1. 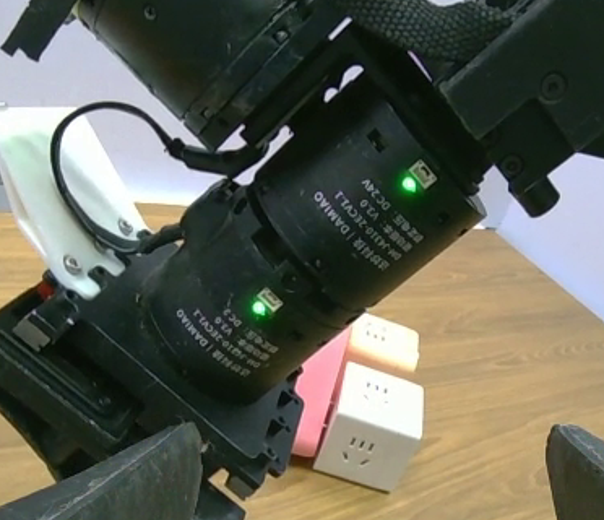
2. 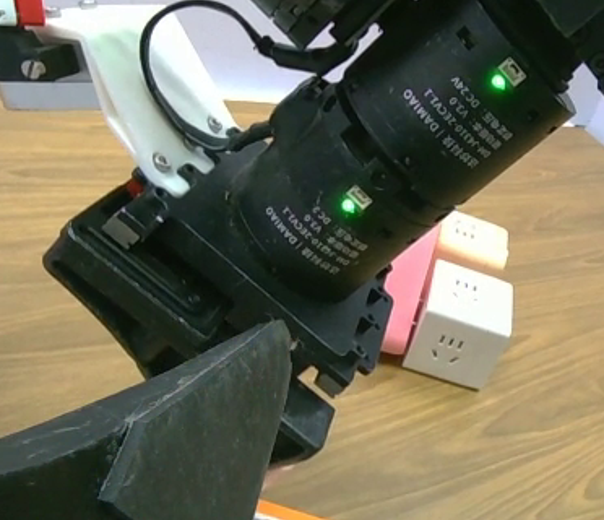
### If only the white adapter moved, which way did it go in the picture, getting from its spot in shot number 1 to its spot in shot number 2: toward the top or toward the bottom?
toward the top

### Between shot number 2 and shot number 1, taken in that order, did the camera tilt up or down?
up

